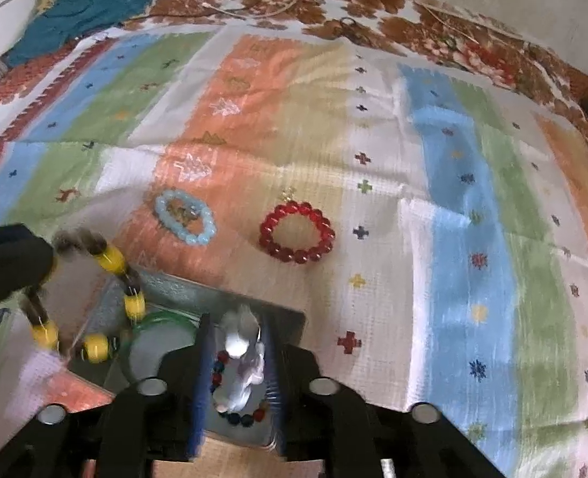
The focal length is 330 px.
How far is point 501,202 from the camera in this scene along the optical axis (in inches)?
14.95

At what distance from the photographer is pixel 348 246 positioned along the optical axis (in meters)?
0.32

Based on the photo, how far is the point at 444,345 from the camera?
27.1 centimetres

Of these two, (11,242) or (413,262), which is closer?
(11,242)

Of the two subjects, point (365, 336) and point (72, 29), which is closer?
point (365, 336)

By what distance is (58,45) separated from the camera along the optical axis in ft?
1.86

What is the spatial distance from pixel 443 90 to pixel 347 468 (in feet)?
2.09

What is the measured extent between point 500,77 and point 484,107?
227 millimetres

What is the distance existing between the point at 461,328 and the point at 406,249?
0.314 ft

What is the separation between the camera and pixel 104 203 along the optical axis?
0.32 meters

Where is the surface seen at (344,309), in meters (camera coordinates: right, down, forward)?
(0.044, 0.060, 0.278)

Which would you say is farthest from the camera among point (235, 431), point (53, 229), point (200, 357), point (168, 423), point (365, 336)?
point (53, 229)

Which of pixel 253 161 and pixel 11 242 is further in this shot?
pixel 253 161

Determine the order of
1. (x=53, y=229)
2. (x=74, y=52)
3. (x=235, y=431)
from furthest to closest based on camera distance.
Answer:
(x=74, y=52)
(x=53, y=229)
(x=235, y=431)

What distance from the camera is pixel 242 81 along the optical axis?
1.538 feet

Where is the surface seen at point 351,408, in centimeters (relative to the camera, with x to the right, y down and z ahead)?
(1.5, 4.0, 7.0)

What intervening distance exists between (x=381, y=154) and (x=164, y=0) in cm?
76.4

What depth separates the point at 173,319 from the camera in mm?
251

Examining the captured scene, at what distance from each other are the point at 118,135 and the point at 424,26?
75.9 centimetres

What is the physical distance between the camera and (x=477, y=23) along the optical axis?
683 mm

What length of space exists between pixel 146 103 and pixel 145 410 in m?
0.47

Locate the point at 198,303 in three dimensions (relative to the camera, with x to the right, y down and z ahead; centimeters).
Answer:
(-6.9, 4.7, 23.1)

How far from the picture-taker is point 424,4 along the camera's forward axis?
69.4cm
